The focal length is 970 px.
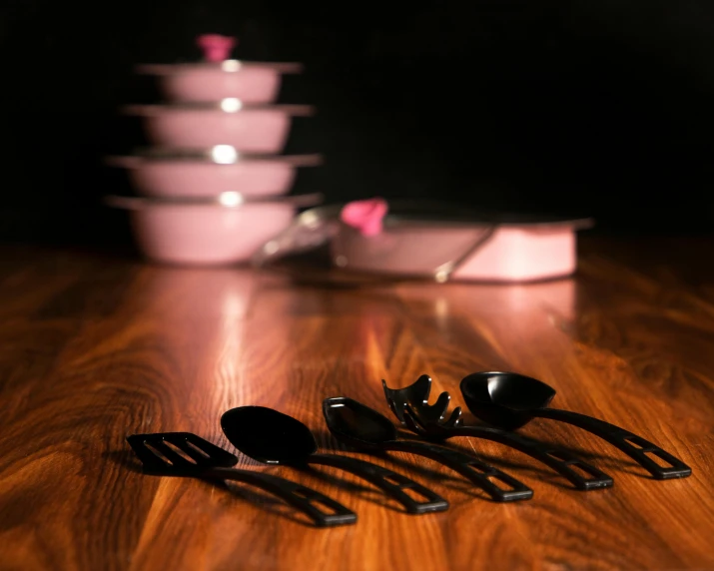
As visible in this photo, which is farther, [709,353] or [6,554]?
[709,353]

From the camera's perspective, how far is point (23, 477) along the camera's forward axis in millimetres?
679

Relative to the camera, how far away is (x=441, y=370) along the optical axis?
1.03m

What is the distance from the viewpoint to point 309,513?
22.7 inches

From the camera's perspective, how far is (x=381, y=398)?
0.91 m

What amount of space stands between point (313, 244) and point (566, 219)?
0.46 metres

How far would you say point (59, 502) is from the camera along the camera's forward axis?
0.63 metres

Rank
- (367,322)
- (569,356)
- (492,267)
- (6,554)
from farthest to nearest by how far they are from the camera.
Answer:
(492,267)
(367,322)
(569,356)
(6,554)

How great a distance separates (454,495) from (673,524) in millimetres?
136

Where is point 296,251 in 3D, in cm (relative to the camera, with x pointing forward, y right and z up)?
(178, -11, 6)

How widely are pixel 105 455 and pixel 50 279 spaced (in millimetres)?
1094

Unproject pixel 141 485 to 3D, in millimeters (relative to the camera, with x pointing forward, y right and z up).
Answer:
(658, -146, -135)

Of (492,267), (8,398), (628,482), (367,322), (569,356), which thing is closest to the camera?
(628,482)

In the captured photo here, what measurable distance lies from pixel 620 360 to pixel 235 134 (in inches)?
39.9

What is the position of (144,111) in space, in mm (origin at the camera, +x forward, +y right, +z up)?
(1852, -404, 331)

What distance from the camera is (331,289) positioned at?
160cm

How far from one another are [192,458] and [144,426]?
0.14m

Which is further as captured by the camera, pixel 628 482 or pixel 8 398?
pixel 8 398

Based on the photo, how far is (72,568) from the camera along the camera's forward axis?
1.73ft

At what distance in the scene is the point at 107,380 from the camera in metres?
0.98

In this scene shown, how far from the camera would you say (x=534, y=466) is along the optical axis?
27.3 inches

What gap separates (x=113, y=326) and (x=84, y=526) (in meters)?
0.72
